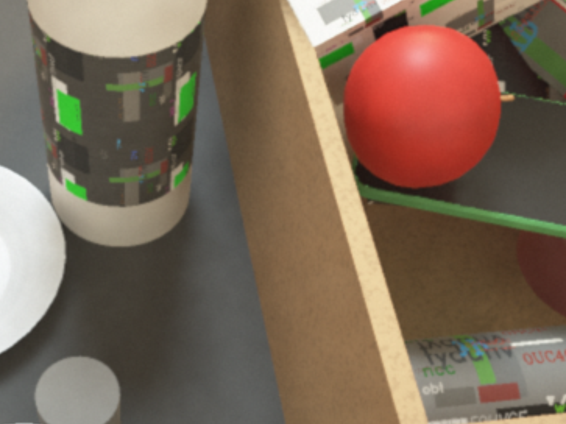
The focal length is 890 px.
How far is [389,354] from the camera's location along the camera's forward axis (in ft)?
1.046

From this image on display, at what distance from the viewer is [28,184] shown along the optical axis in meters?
0.529

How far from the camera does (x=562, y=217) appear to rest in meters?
0.438

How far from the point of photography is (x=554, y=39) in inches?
19.59

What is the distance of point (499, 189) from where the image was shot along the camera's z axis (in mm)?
444

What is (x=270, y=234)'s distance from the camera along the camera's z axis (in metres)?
0.482

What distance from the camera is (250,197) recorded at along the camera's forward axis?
52.9 cm

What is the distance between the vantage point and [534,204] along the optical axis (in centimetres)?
44.1

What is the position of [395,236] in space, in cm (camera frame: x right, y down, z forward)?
(6.9, 1.5, 56.3)

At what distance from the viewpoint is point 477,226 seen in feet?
1.891
